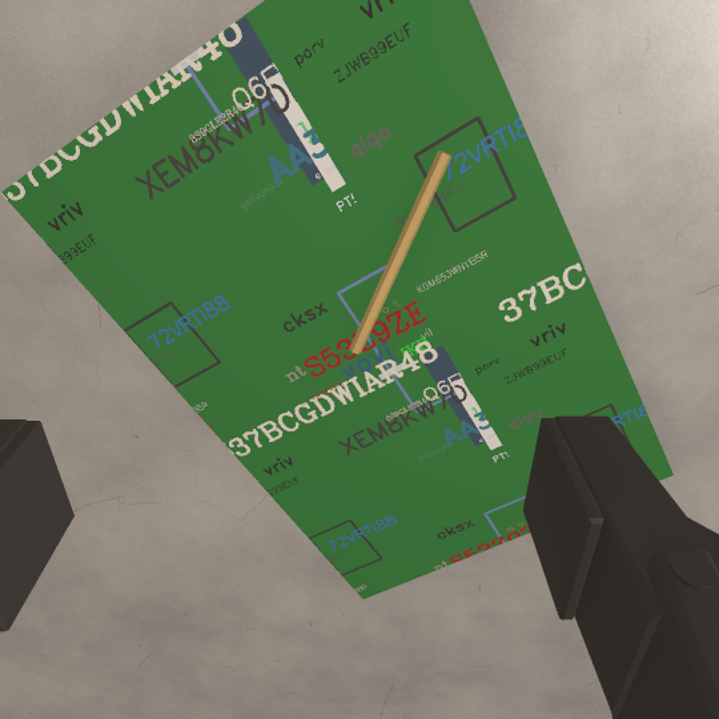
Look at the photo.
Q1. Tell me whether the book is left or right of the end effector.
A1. left

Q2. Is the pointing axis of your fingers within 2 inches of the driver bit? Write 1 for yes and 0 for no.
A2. 1

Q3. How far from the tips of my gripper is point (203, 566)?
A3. about 9 inches

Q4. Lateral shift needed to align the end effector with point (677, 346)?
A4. 5 inches right

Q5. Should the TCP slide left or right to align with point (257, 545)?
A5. left

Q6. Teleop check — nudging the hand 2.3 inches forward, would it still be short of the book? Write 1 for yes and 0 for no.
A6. 1

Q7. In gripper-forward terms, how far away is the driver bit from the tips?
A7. about 4 inches

